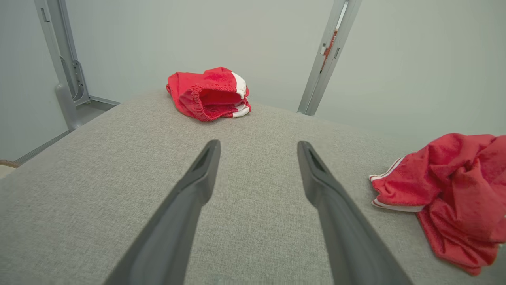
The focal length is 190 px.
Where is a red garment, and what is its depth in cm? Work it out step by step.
Position in the image: (443, 183)
Opposite edges: (437, 138), (437, 256)
Apparent size = 256 - 138 = 118 px
Actual size ≈ 13.6 cm
Depth = focal length * actual size / apparent size = 190 * 13.6 / 118 = 21.9 cm
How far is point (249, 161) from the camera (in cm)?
27.4
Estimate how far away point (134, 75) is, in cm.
80.2
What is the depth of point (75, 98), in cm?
84.7
